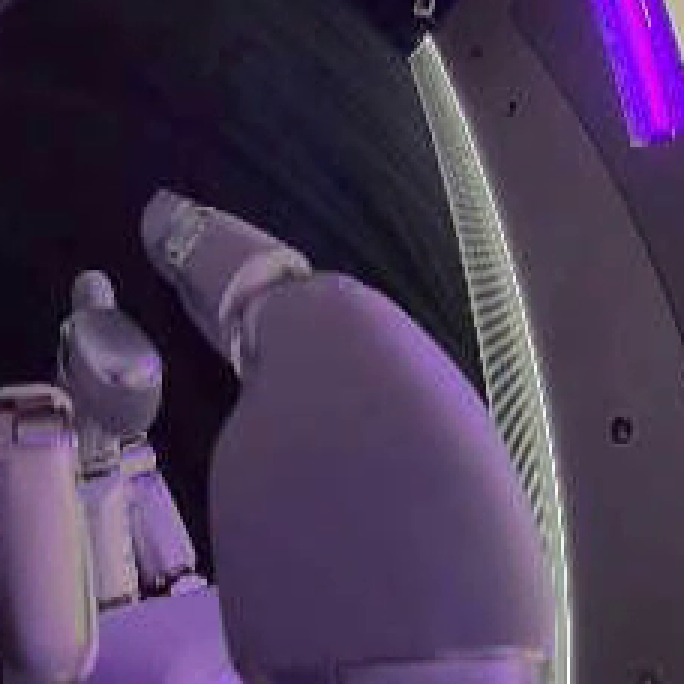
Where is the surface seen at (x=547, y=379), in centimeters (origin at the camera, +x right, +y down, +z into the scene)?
(71.7, 9.5, 136.1)

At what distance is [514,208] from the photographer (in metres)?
1.691

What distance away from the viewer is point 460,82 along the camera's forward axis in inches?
86.62

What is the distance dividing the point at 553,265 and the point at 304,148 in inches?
38.95

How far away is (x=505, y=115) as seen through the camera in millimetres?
1886

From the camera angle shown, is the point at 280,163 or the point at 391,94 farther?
the point at 391,94

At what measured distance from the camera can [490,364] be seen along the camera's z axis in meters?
1.525

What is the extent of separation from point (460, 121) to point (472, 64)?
1.157 feet

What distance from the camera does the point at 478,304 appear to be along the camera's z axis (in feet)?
5.428

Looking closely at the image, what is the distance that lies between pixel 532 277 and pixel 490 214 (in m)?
0.350

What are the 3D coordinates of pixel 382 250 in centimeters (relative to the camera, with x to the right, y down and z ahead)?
(13.3, -23.0, 130.6)

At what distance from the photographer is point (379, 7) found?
248.3cm

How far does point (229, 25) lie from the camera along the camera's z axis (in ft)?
3.697

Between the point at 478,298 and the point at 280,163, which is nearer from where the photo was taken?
the point at 280,163

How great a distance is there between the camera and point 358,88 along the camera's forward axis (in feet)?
5.499

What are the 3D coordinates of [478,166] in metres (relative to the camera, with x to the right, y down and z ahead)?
(0.685, -0.660, 1.907)

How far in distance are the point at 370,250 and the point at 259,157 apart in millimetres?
416

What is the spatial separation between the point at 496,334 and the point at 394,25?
6.512ft

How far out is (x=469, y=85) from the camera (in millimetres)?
2141

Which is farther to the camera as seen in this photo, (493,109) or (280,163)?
(493,109)

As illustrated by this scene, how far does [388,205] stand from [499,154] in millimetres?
770
